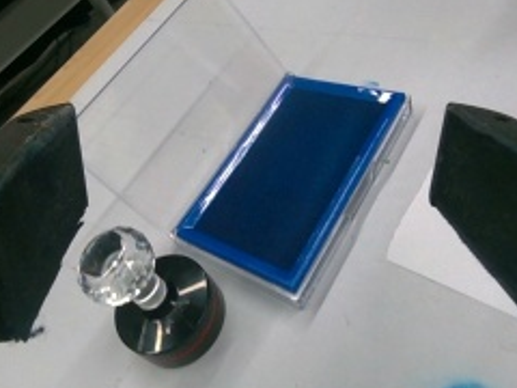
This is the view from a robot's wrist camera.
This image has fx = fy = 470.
Q: If this photo were printed on thin paper, held up to a light and viewed from the back, on which side would the faceted crystal knob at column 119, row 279 be: right or left?
A: right
Q: Where would the faceted crystal knob land, bottom or top, once the image is given a quarter-turn clockwise?
A: top
